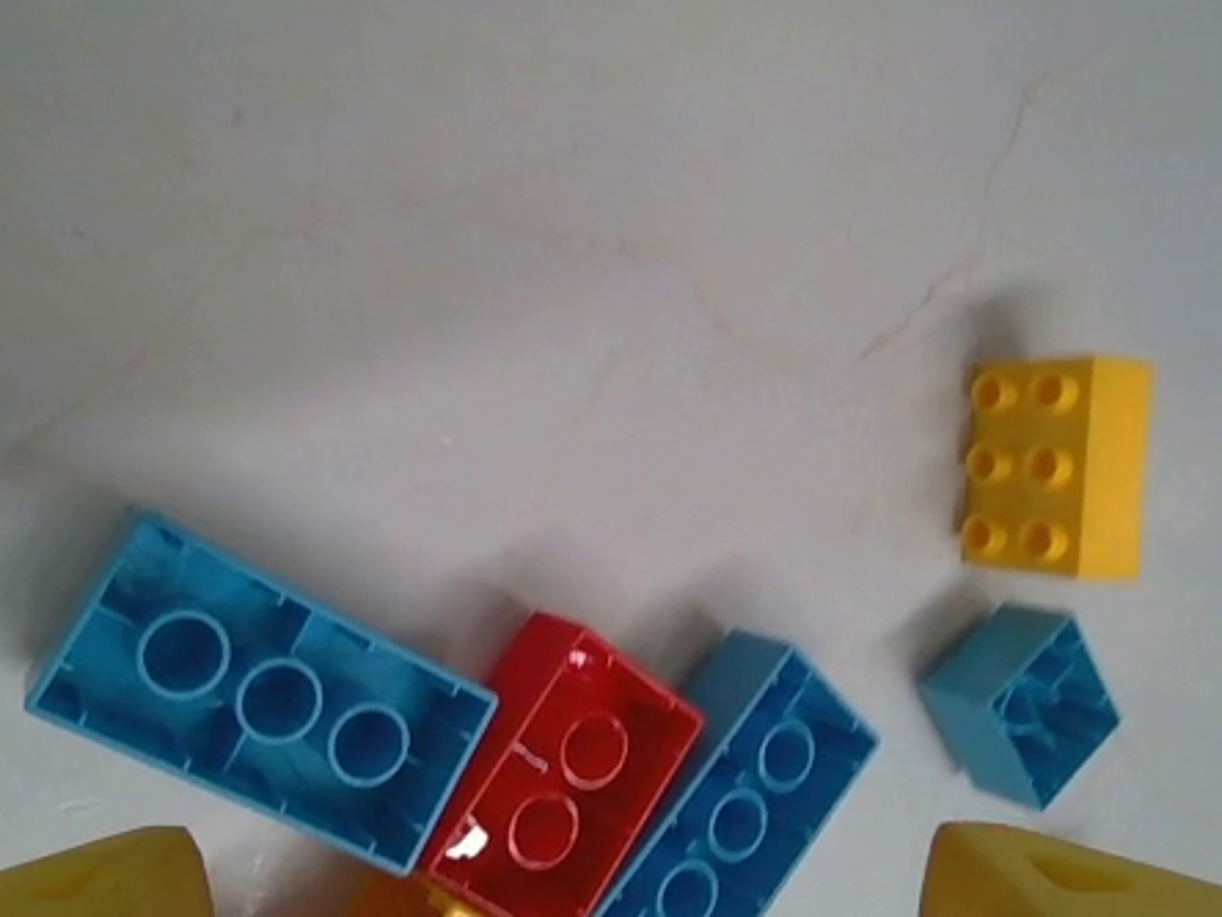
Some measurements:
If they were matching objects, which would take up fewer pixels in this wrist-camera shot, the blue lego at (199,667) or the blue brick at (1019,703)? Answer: the blue brick
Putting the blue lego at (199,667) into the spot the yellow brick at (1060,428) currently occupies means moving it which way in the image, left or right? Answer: right
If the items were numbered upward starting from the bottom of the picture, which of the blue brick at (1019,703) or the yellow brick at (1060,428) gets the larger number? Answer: the yellow brick
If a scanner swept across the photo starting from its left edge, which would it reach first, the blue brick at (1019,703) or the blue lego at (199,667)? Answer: the blue lego
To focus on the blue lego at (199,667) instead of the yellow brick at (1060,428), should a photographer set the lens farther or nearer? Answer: nearer
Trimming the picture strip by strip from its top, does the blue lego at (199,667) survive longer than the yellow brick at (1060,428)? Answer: yes
